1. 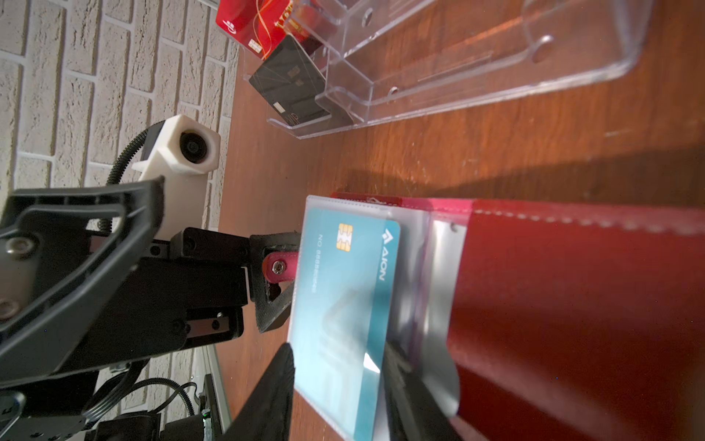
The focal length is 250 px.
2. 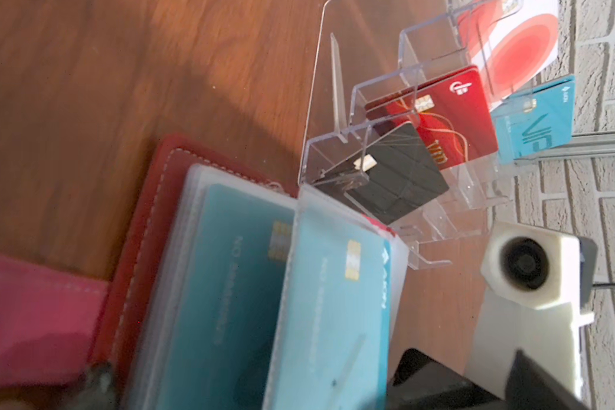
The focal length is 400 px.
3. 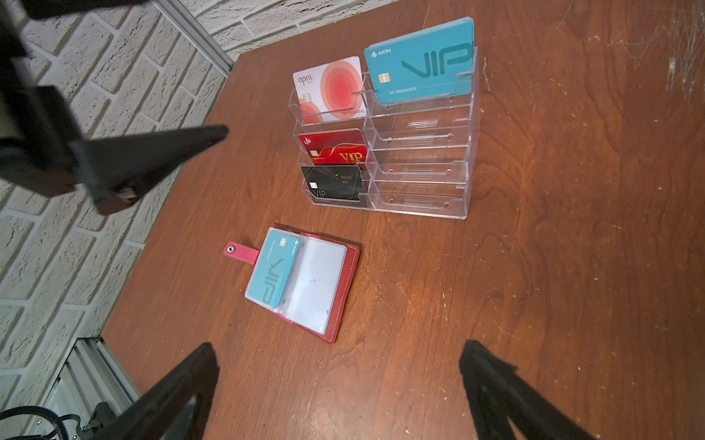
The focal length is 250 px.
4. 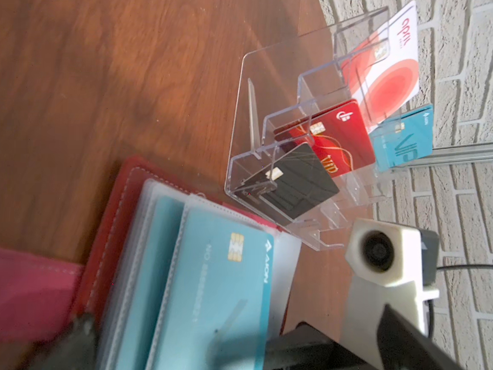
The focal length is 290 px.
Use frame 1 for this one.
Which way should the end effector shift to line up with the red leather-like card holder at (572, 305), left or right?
Right.

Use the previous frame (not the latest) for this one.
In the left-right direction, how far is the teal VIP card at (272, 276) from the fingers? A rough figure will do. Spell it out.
Eight centimetres to the left.

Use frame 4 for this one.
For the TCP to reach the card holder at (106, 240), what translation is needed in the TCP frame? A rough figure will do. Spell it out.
Five centimetres to the left / two centimetres up / two centimetres forward.

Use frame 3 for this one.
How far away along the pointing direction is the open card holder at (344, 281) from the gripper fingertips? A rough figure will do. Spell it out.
Sixteen centimetres.

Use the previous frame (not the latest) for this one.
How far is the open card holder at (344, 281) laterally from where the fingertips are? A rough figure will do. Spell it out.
One centimetre to the right.

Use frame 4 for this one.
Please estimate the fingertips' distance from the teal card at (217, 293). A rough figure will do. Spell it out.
Two centimetres.

